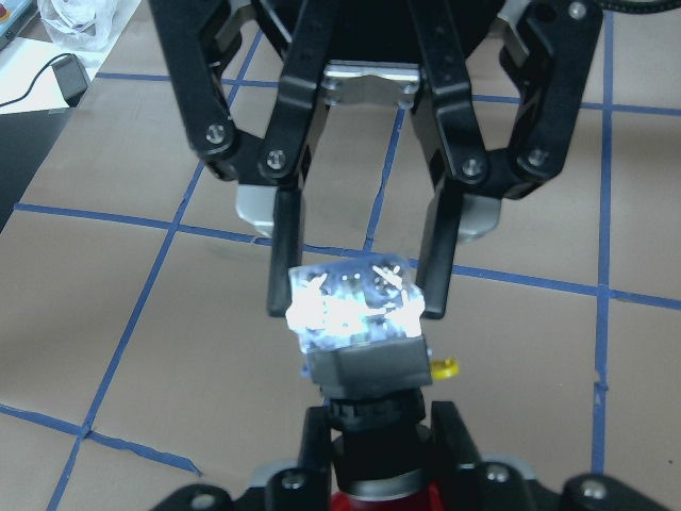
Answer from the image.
<question>Work out how far point (192,165) is from the camera's viewpoint. Reply in plain English.</question>
<answer>Looks like 635 mm.</answer>
<question>Depth-wise, which is further back, point (614,98) or point (293,351)? Reply in plain English.</question>
<answer>Point (614,98), it's more distant.</answer>
<question>How much further from the camera does point (189,452) appear to be than point (308,127)? Reply in plain English.</question>
<answer>Estimated 328 mm.</answer>
<question>Order point (499,465) and point (534,252) by distance to the camera: which is closest? Reply in plain English.</question>
<answer>Point (499,465), by the look of it.</answer>
